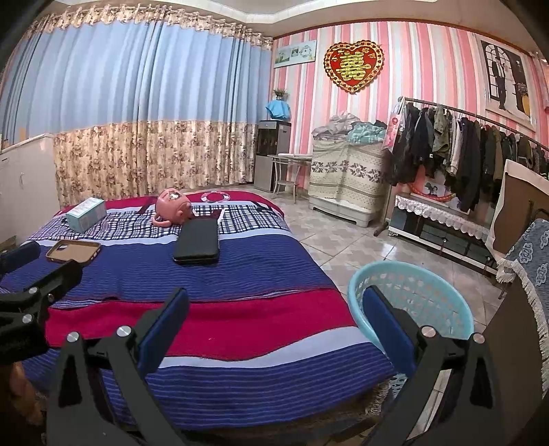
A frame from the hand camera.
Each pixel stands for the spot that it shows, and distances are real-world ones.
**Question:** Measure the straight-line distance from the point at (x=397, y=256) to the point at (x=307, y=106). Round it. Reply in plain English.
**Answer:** Somewhere around 7 ft.

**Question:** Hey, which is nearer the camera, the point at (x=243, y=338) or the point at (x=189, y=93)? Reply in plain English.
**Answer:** The point at (x=243, y=338) is in front.

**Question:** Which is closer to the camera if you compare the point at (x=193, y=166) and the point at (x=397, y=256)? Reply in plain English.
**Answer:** It looks like the point at (x=397, y=256) is nearer.

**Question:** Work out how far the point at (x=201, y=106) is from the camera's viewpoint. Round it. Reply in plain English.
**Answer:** 8 ft from the camera.

